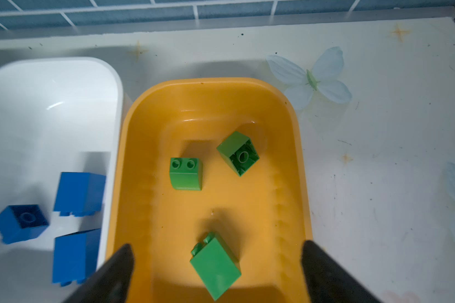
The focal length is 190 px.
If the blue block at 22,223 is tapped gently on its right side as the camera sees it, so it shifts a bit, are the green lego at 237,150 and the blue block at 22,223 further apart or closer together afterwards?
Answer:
further apart
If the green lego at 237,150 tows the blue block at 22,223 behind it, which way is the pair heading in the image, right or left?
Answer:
right
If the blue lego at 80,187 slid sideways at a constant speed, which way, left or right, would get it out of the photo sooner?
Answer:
left
